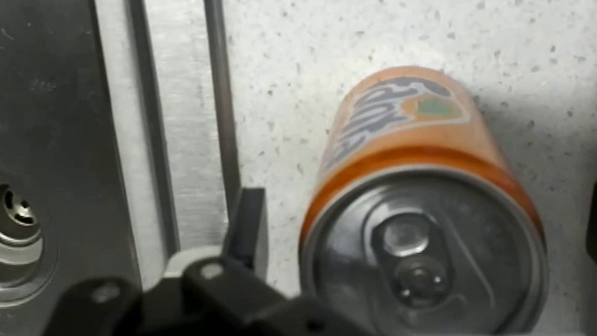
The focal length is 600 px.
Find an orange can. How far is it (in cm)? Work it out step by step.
Location: (421, 234)
Edges: (310, 204), (532, 204)
Size in pixels = 532 - 310 = 222 px
Actual size ~ 4.7 cm
Depth = focal length * actual size / size in pixels = 600 * 4.7 / 222 = 12.7 cm
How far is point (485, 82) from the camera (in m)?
0.219
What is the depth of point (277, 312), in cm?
9.5
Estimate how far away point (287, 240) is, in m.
0.249
